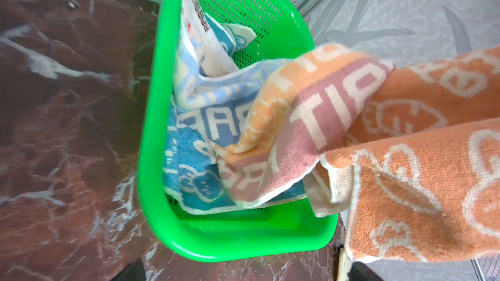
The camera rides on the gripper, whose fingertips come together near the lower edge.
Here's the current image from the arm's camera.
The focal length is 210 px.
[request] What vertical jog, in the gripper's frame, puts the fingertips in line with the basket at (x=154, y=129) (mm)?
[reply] 31 millimeters up
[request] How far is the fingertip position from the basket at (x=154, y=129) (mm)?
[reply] 119 millimeters
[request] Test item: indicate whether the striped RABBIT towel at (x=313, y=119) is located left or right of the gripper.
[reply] right
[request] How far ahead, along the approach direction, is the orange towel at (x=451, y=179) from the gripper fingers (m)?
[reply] 0.032 meters
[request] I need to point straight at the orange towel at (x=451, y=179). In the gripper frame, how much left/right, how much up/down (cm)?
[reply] 11.0 centimeters to the right and 2.6 centimeters up
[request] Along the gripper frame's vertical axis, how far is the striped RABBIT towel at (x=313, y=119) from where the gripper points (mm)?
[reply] 35 millimeters up
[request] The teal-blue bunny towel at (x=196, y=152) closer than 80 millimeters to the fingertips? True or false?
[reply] false
